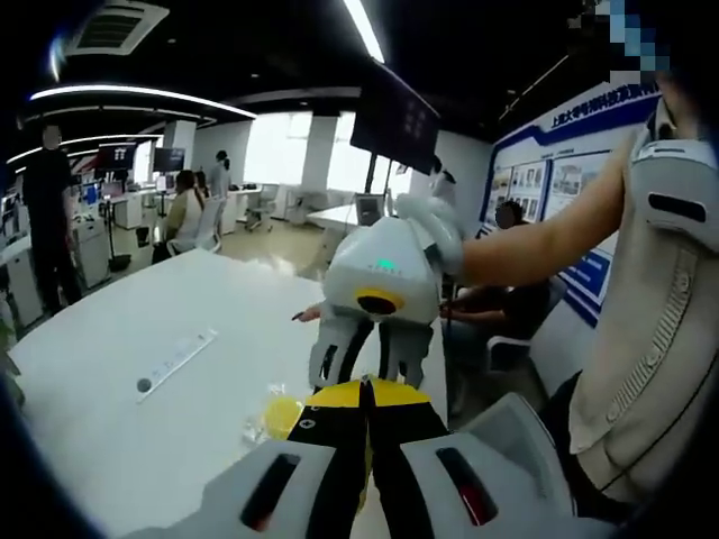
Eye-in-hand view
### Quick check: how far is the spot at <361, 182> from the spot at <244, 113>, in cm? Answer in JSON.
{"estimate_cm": 330}

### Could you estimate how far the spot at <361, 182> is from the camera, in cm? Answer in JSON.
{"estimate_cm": 466}

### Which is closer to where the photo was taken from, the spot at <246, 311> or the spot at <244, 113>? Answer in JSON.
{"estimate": "spot at <246, 311>"}

